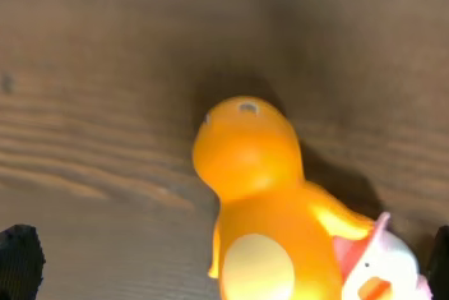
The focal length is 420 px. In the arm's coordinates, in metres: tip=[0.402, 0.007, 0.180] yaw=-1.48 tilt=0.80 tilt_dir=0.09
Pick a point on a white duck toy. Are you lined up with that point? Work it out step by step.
White duck toy: pixel (384, 294)
Going straight down, the gripper lands at: (225, 250)
Offset right in the picture: about 0.083 m
Offset up in the picture: about -0.022 m
Picture right, in the arm's axes = (cos(yaw), sin(yaw)) = (cos(-1.48), sin(-1.48)) = (0.091, -0.996)
Picture up, in the arm's axes = (-sin(yaw), cos(yaw)) = (0.996, 0.091)
Move = offset right * picture right + offset up * picture up = 0.083 * (0.091, -0.996) + (-0.022) * (0.996, 0.091) = (-0.014, -0.085) m
Goal = tip + move = (0.402, 0.007) + (-0.014, -0.085) = (0.388, -0.078) m
Distance to move = sqrt((-0.014)^2 + (-0.085)^2) = 0.086 m
Lined up (within 0.02 m)? 0.086 >= 0.02, so no
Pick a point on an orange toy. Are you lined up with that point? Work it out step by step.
Orange toy: pixel (282, 217)
Going straight down, the gripper lands at: (225, 250)
Offset right in the picture: about 0.030 m
Offset up in the picture: about 0.015 m
Picture right, in the arm's axes = (cos(yaw), sin(yaw)) = (cos(-1.48), sin(-1.48)) = (0.091, -0.996)
Picture up, in the arm's axes = (-sin(yaw), cos(yaw)) = (0.996, 0.091)
Move = offset right * picture right + offset up * picture up = 0.030 * (0.091, -0.996) + 0.015 * (0.996, 0.091) = (0.018, -0.029) m
Goal = tip + move = (0.402, 0.007) + (0.018, -0.029) = (0.420, -0.022) m
Distance to move = sqrt(0.018^2 + (-0.029)^2) = 0.034 m
Lined up (within 0.02 m)? 0.034 >= 0.02, so no
